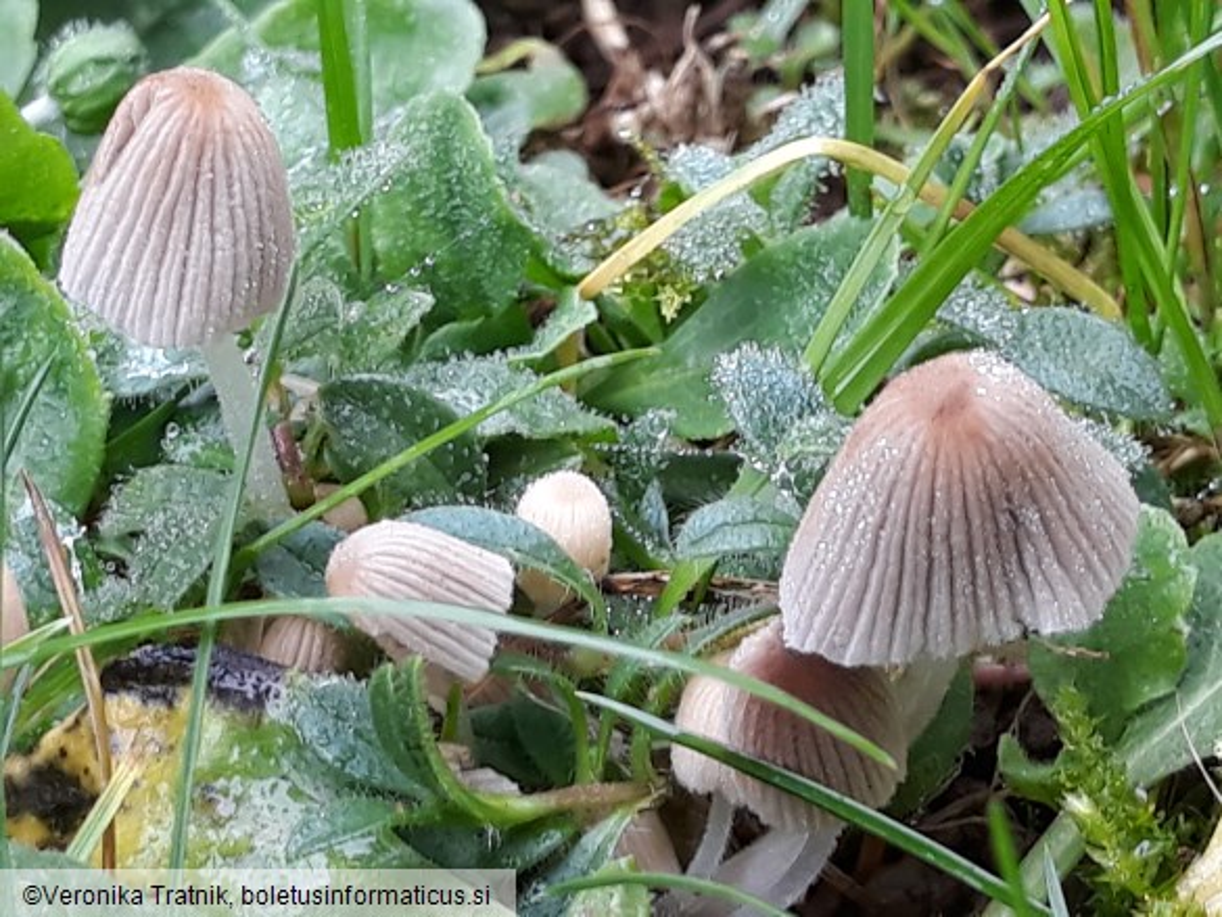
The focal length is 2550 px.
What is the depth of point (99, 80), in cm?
19.9
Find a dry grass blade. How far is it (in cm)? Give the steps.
Pixel: (84, 654)
Endpoints: (26, 475), (113, 867)
Apparent size = sqrt((113 - 26)^2 + (867 - 475)^2) = 402 px
Actual size ≈ 2.4 cm
Depth = focal length * actual size / apparent size = 2550 * 2.4 / 402 = 15.2 cm
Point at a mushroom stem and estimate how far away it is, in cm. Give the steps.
Pixel: (245, 422)
Endpoints: (216, 339), (278, 519)
Apparent size = sqrt((278 - 216)^2 + (519 - 339)^2) = 190 px
Actual size ≈ 1.2 cm
Depth = focal length * actual size / apparent size = 2550 * 1.2 / 190 = 16.1 cm
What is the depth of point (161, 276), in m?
0.143
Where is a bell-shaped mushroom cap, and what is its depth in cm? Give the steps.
Pixel: (957, 523)
Endpoints: (782, 606), (1103, 452)
Apparent size = sqrt((1103 - 782)^2 + (606 - 452)^2) = 356 px
Actual size ≈ 1.9 cm
Depth = focal length * actual size / apparent size = 2550 * 1.9 / 356 = 13.6 cm
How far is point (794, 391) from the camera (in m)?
0.154
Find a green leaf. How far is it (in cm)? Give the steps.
Pixel: (738, 320)
Endpoints: (613, 412), (867, 228)
Apparent size = sqrt((867 - 613)^2 + (412 - 228)^2) = 314 px
Actual size ≈ 2.2 cm
Depth = focal length * actual size / apparent size = 2550 * 2.2 / 314 = 17.9 cm
